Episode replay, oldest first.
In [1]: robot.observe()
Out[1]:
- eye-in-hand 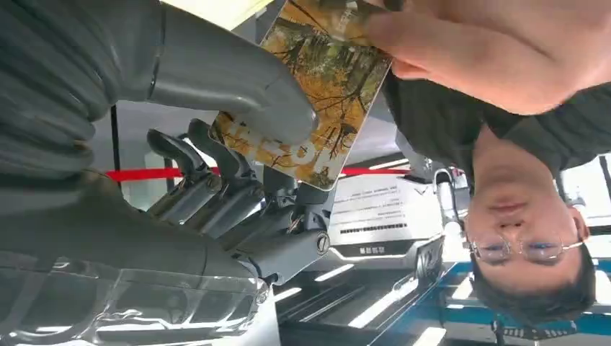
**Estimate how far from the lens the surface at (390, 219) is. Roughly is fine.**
Approximately 5.9 meters

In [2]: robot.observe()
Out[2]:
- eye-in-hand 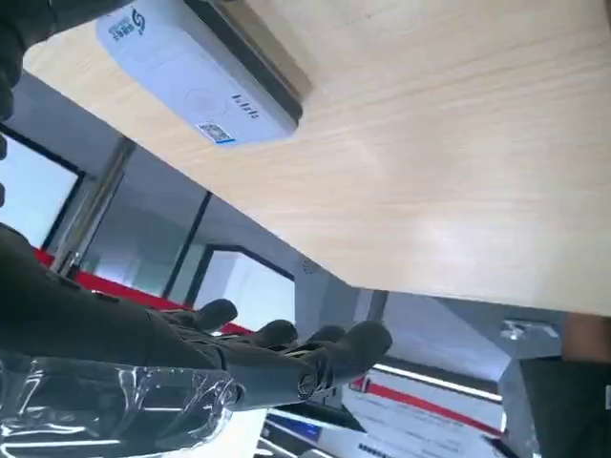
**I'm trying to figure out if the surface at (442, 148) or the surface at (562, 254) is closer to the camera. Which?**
The surface at (442, 148)

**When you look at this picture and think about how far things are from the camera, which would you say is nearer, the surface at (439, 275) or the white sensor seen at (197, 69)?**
The white sensor seen at (197, 69)

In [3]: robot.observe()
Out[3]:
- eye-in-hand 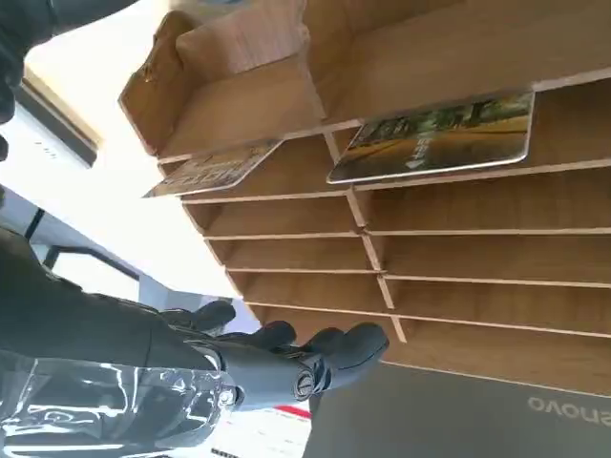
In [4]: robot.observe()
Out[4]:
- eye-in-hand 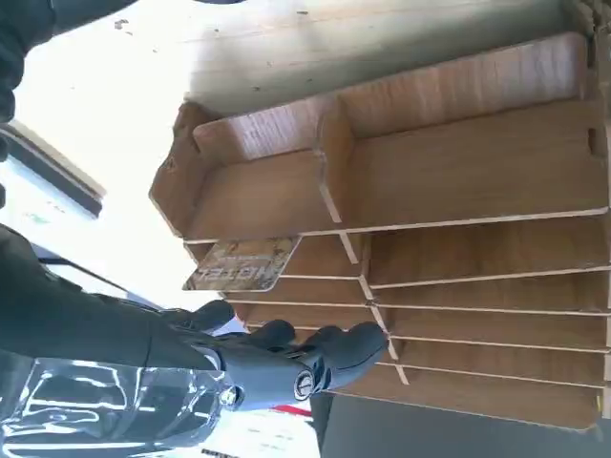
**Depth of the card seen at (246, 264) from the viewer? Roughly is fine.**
Approximately 0.2 meters

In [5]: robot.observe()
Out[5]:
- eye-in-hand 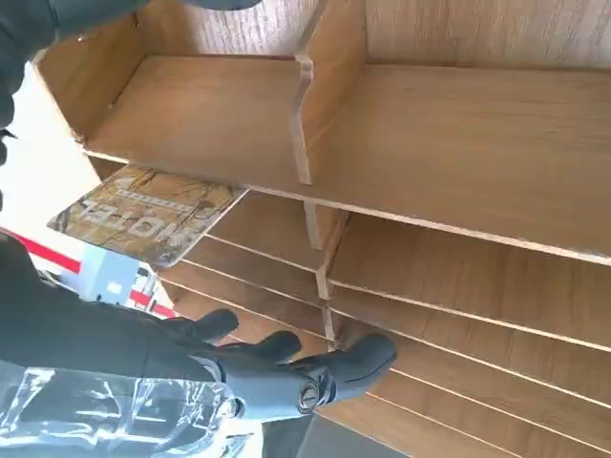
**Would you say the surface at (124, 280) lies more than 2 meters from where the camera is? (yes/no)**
No

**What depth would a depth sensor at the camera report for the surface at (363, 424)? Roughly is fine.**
Approximately 0.2 meters

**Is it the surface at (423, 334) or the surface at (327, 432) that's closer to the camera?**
The surface at (423, 334)

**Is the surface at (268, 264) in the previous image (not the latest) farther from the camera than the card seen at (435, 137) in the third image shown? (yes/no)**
Yes

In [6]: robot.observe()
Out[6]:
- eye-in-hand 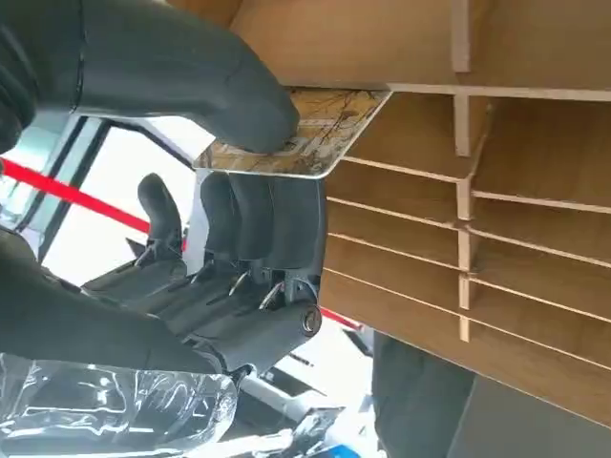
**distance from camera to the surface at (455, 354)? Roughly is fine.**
Approximately 0.2 meters

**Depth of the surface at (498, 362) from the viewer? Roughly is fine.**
Approximately 0.2 meters

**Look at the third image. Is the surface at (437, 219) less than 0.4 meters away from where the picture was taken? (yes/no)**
Yes

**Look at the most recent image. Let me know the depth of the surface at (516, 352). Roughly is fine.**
Approximately 0.2 meters

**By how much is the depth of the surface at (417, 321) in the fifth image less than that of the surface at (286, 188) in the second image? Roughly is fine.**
0.3 meters

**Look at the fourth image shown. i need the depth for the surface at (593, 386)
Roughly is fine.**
Approximately 0.2 meters

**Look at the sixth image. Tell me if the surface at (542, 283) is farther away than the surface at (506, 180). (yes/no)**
Yes

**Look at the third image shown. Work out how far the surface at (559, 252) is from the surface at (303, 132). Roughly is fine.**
Approximately 0.1 meters

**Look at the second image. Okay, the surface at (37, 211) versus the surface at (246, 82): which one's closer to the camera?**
The surface at (246, 82)

